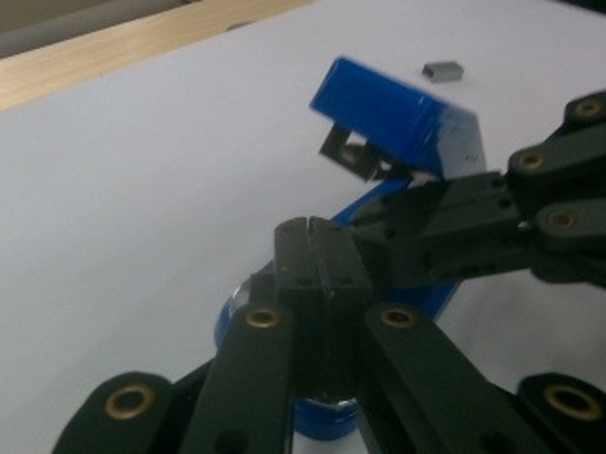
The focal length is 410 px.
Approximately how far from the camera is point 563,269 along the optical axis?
0.100 meters

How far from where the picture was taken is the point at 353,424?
12.7cm

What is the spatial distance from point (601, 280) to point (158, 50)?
0.323 m

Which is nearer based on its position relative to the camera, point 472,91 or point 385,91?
point 385,91

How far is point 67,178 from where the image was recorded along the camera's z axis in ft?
0.600

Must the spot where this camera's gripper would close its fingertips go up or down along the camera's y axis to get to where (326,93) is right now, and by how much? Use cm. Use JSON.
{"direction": "up", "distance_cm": 3.8}

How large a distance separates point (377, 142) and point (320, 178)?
0.377 feet

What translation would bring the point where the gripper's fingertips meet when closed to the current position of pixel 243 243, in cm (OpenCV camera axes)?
(-2.5, -0.1, 5.9)

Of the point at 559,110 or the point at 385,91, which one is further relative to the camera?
the point at 559,110

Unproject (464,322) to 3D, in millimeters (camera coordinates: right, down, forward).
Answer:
(61, 36, 161)

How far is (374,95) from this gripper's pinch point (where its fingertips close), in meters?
0.046

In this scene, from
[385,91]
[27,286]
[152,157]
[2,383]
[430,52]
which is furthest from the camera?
[430,52]

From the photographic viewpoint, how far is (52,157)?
19.1 centimetres

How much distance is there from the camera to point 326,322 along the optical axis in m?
0.064

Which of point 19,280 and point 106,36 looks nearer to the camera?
point 19,280

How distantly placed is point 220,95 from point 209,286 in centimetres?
13.5

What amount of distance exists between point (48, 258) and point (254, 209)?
0.087m

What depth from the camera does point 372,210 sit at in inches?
4.29

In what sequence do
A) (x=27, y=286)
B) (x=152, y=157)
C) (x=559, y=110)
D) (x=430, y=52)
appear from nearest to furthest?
(x=27, y=286)
(x=152, y=157)
(x=559, y=110)
(x=430, y=52)

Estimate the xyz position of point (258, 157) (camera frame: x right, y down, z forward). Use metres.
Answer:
(-0.023, -0.035, 0.210)

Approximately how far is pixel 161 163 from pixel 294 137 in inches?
2.85

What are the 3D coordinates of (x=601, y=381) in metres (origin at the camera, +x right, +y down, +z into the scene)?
(0.105, 0.055, 0.154)

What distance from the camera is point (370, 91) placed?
0.295 ft

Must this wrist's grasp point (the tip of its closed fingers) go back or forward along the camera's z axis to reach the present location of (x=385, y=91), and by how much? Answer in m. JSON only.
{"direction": "back", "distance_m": 0.025}

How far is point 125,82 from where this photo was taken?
0.790ft

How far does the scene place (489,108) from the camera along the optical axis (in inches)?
10.56
